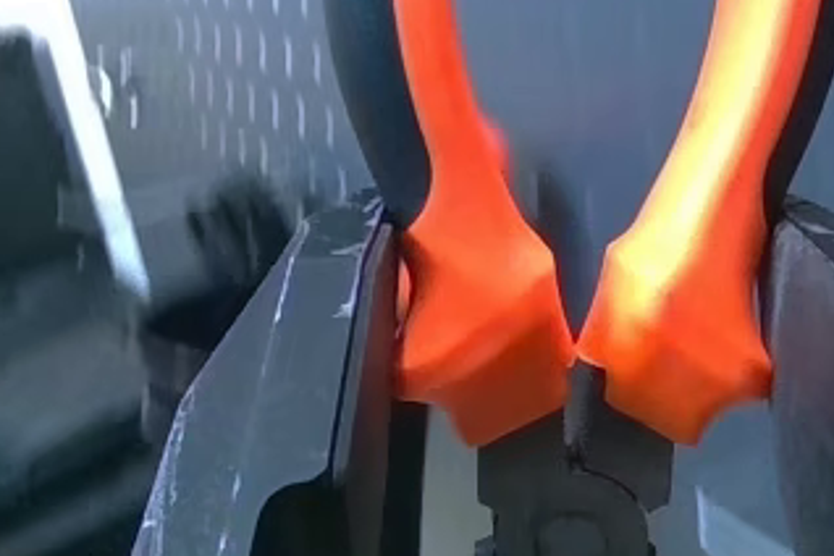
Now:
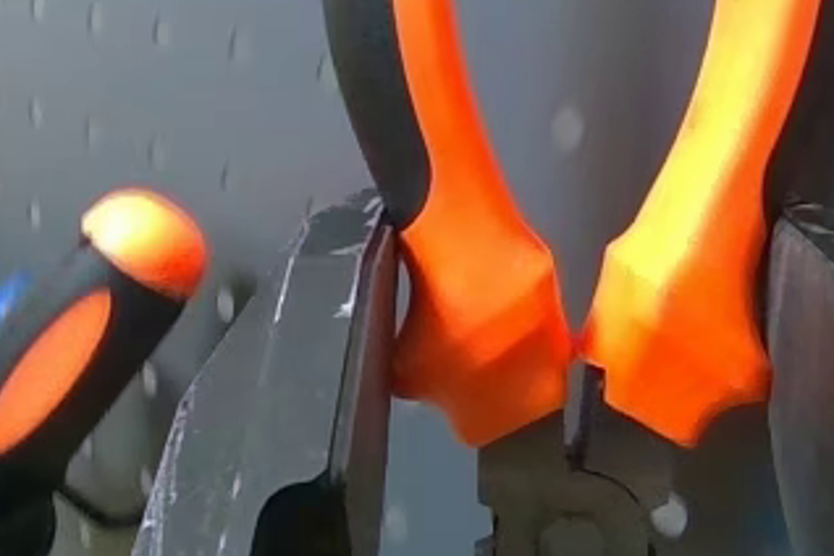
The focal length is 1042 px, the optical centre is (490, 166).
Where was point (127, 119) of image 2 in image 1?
hidden
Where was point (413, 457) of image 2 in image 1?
hidden
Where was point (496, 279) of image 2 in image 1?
moved
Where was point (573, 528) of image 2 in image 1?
moved
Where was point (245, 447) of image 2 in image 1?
on the gripper
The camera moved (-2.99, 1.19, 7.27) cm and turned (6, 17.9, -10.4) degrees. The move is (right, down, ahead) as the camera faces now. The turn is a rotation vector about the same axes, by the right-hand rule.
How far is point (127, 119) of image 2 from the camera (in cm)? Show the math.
Match in image 1: hidden, so can't triangulate
Depth by eye ≈ 22.0 cm
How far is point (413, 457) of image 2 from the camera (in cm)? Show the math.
Match in image 1: hidden, so can't triangulate
Depth by eye ≈ 17.5 cm
